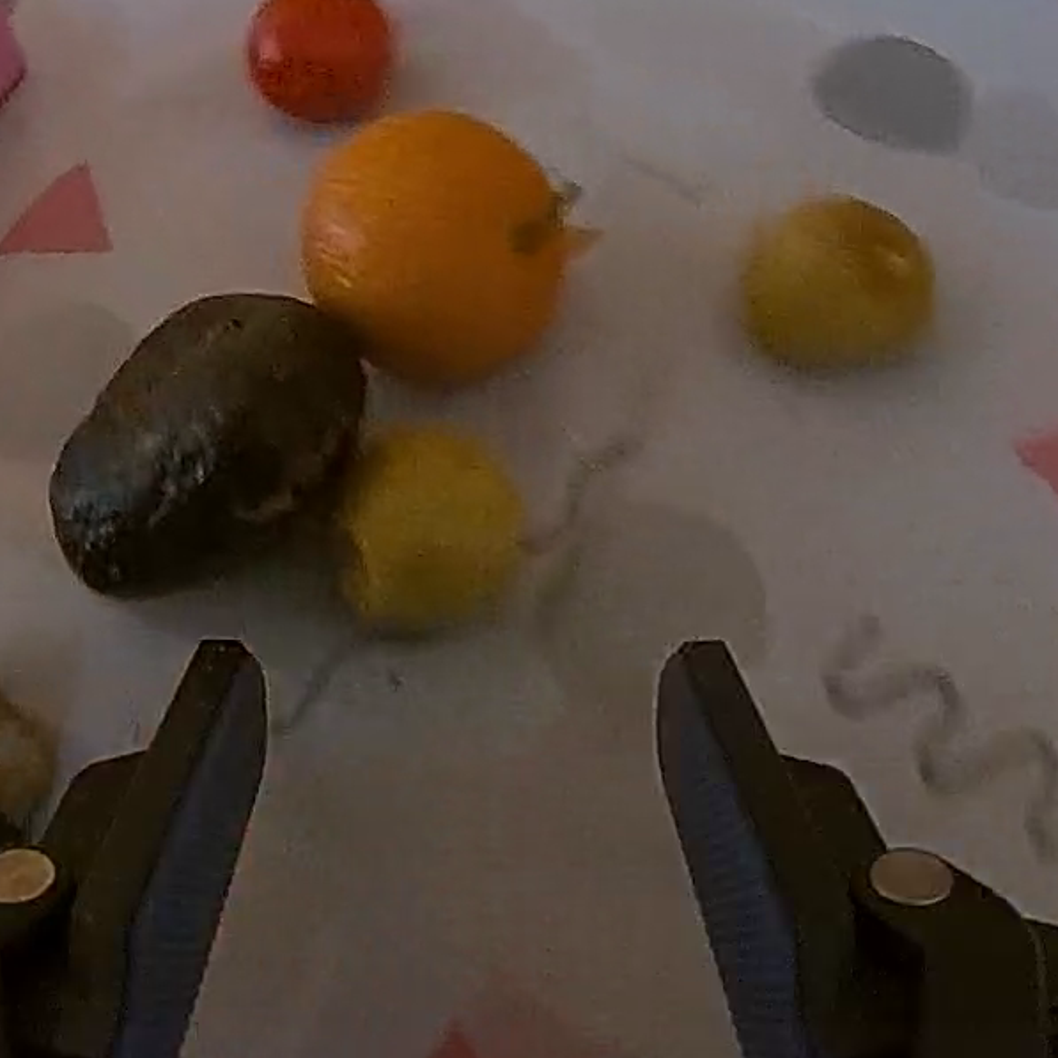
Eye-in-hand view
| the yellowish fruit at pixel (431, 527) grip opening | 2 centimetres. |
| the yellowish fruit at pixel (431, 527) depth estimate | 13 centimetres. |
